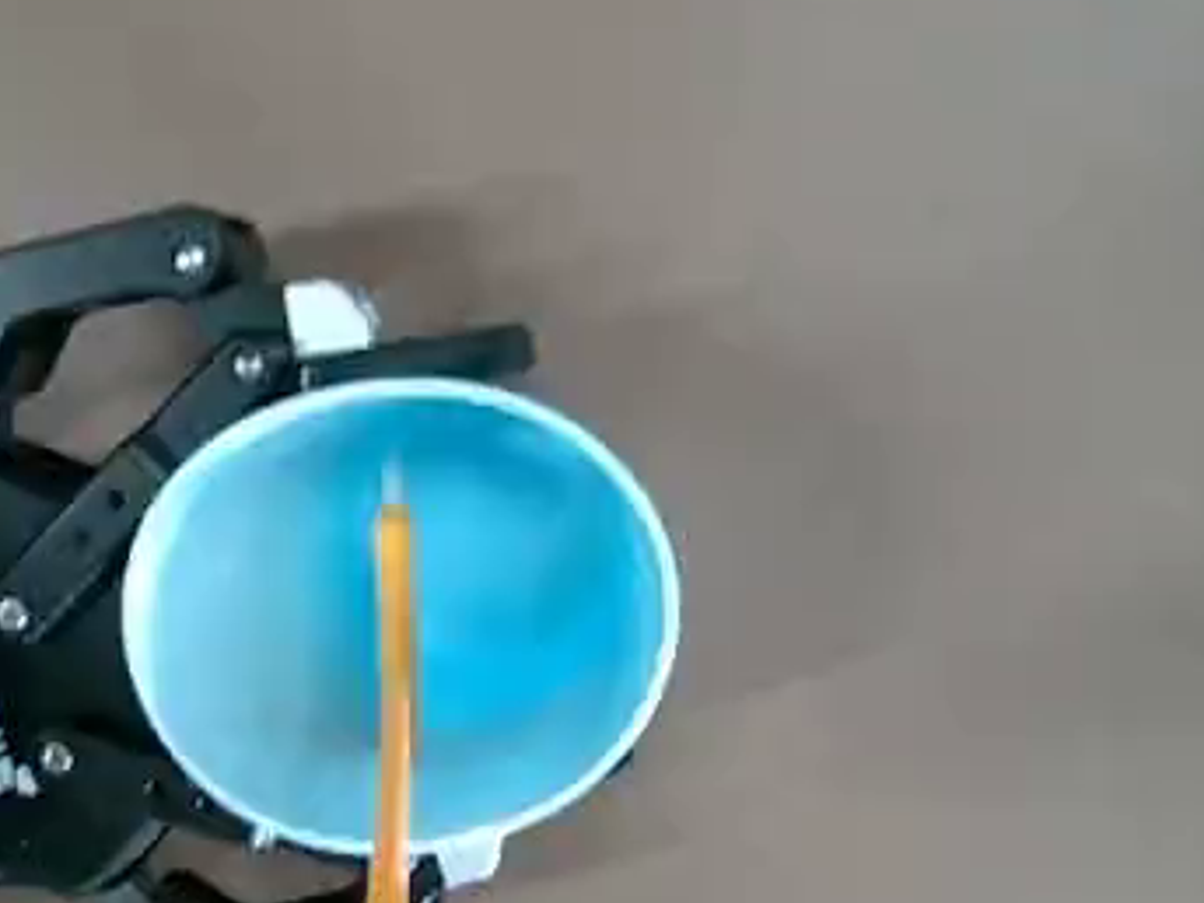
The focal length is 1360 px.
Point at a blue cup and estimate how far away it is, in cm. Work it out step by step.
Position in the image: (547, 558)
Edges: (196, 783), (604, 447)
Size in the image = √((604 - 196)² + (783 - 447)²) = 529 px
Actual size ≈ 7.9 cm
Distance = focal length · actual size / size in the image = 1360 · 7.9 / 529 = 20.3 cm
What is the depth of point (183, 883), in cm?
24.4
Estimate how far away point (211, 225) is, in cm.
21.3
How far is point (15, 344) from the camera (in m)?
0.224
